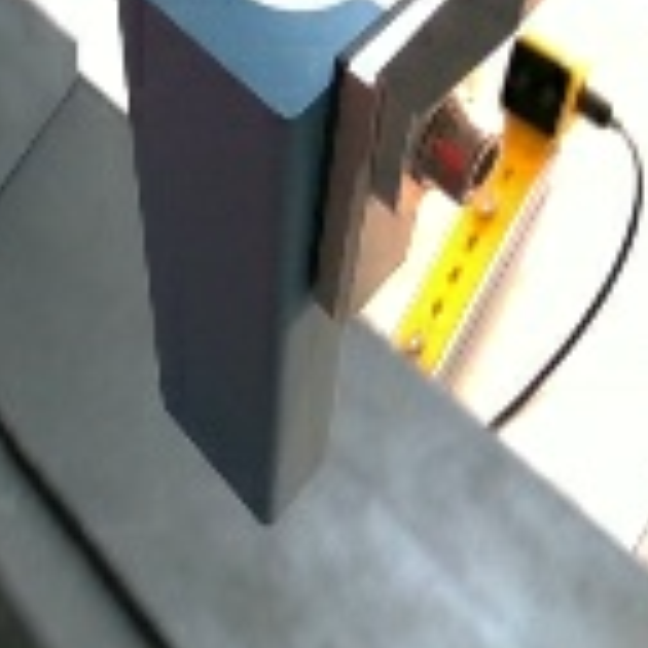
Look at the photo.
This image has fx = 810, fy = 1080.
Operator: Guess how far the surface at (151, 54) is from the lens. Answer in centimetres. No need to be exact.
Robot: Maybe 12 centimetres.
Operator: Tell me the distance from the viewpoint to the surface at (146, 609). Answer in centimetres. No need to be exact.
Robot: The surface at (146, 609) sits about 36 centimetres away.
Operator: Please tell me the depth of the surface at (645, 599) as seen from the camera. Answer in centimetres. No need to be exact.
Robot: Around 41 centimetres.
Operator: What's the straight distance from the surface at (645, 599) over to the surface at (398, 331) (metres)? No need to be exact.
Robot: Roughly 0.20 metres in a straight line.
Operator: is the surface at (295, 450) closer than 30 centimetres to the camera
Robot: yes
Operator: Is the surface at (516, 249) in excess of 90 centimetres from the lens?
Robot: no
